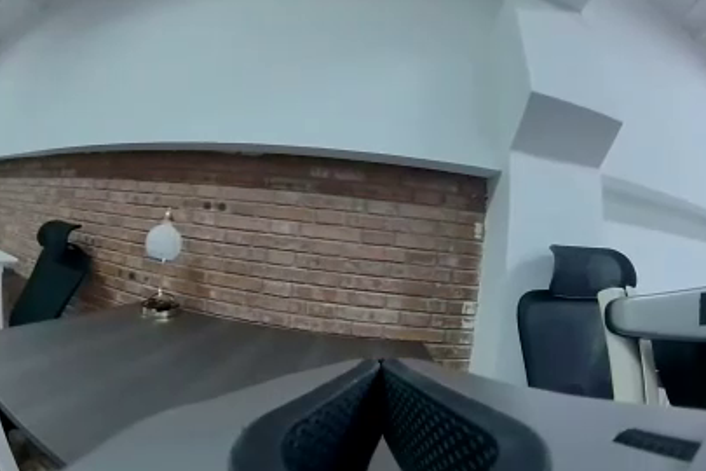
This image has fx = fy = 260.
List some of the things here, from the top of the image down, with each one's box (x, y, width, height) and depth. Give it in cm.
1. white round lamp: [143, 209, 40, 110], 78.5 cm
2. black office chair: [518, 246, 118, 153], 67.6 cm

